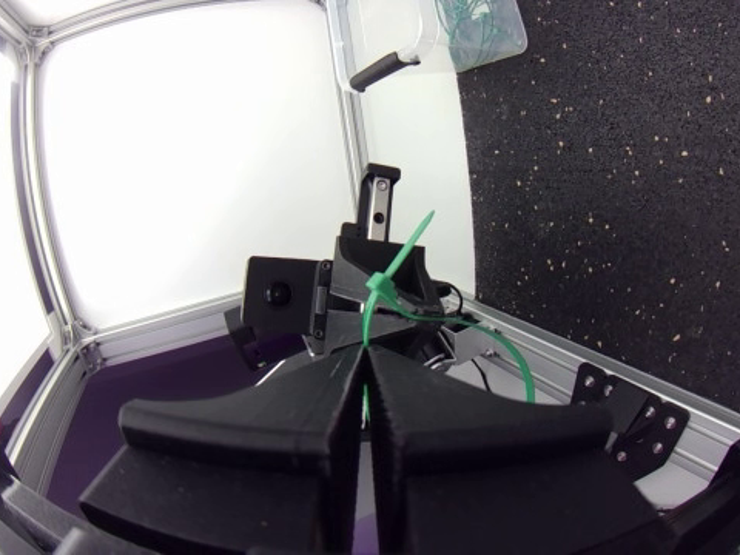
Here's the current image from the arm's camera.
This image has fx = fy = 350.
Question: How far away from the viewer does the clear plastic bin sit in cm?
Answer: 24.3

